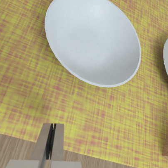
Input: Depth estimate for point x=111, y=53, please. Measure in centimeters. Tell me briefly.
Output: Looks like 26.3 cm.
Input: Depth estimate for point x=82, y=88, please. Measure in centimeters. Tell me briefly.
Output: Looks like 22.3 cm.
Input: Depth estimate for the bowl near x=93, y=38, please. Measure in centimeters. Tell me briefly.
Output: Looks like 25.7 cm.
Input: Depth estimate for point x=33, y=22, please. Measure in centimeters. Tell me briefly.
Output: Looks like 21.8 cm.
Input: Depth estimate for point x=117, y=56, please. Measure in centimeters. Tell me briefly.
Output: Looks like 25.9 cm.
